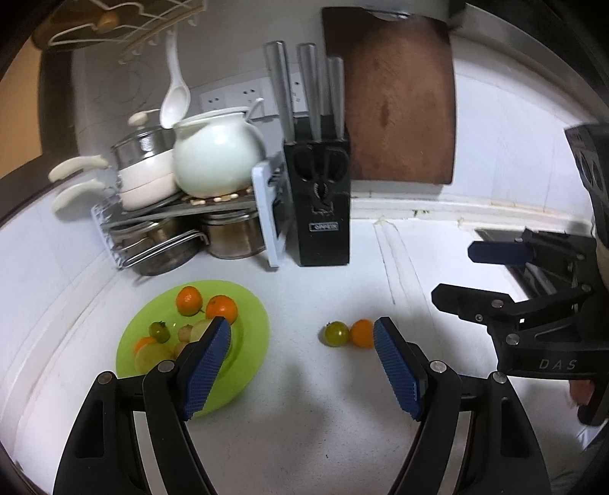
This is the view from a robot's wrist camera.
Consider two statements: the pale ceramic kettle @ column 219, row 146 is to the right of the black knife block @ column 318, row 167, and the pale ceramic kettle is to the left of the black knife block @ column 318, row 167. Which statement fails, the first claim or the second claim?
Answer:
the first claim
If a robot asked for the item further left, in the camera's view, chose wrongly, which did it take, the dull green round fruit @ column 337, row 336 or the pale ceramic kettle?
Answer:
the dull green round fruit
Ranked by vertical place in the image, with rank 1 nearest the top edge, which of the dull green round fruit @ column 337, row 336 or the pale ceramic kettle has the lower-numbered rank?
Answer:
the pale ceramic kettle
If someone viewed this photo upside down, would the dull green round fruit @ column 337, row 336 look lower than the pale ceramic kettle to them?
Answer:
no
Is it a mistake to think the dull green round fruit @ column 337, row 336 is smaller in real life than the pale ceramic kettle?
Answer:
no
